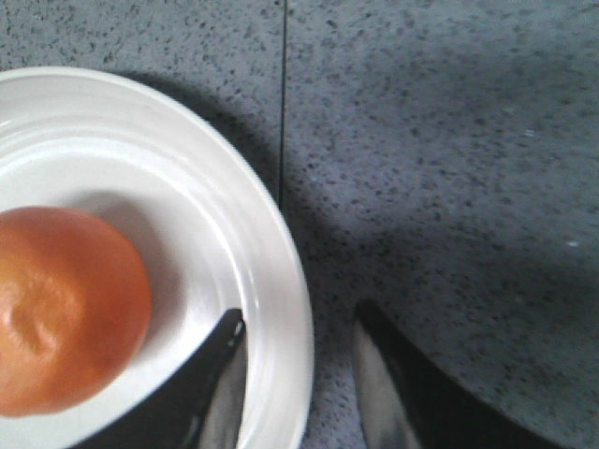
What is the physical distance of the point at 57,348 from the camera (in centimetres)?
14.2

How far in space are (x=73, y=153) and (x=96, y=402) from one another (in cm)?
10.6

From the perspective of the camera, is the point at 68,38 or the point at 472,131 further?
the point at 68,38

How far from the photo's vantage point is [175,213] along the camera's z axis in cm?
19.6

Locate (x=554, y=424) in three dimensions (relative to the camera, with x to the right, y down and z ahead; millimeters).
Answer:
(97, 79, 175)

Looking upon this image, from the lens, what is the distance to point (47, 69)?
0.175m

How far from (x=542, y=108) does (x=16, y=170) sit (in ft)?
0.719

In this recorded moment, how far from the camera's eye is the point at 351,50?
189 millimetres

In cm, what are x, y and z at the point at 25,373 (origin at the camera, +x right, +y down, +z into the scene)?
(-8.2, 4.8, 14.0)

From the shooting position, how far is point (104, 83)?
173 mm

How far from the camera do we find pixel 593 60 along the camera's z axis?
0.583ft

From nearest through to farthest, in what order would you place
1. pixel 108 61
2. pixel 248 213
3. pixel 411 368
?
pixel 411 368, pixel 248 213, pixel 108 61

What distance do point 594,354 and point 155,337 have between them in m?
0.172

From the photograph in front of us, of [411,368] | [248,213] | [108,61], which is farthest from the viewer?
[108,61]

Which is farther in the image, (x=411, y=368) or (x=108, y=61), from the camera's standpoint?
(x=108, y=61)

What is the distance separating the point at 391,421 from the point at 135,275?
117 mm

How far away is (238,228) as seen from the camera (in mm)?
186

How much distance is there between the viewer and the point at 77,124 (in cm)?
19.3

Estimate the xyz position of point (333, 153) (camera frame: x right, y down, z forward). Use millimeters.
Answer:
(15, -24, 188)

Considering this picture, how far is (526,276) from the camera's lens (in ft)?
0.583

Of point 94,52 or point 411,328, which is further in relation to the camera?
point 94,52

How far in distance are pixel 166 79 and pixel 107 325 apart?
4.14 inches

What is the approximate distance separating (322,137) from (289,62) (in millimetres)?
35
